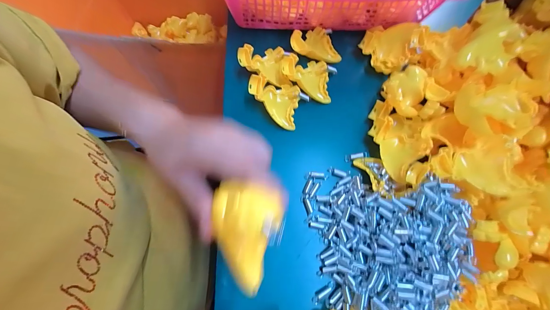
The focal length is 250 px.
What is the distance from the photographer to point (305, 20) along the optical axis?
34.7 cm

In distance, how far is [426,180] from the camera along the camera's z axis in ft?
0.846

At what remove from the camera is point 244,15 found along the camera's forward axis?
1.132 ft

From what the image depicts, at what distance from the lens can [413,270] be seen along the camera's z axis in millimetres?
232

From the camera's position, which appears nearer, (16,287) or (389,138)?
(16,287)

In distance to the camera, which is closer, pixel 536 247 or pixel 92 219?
pixel 92 219

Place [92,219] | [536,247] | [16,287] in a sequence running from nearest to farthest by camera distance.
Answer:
[16,287], [92,219], [536,247]

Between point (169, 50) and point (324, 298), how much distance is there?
1.498 feet

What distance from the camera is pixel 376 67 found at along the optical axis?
1.118ft

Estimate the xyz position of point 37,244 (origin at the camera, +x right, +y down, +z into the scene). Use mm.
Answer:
(-154, 58, 161)

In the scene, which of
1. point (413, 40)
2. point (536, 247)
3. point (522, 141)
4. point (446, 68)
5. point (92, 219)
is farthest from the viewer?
point (413, 40)

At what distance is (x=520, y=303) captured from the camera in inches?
9.68

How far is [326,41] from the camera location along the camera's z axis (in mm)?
362

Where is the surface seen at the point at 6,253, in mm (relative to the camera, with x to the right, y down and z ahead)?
(-160, 59, 148)

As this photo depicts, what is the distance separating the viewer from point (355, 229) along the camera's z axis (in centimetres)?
26.6

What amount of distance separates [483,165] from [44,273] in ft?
1.256

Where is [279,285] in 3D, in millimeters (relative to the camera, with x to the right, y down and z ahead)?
(5, 140, 266)

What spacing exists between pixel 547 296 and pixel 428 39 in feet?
1.013

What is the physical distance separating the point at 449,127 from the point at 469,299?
7.25 inches

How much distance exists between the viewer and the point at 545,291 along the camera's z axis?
0.234 m

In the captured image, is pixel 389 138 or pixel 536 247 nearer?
pixel 536 247

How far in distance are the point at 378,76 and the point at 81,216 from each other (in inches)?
14.64

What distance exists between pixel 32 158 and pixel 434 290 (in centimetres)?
33.0
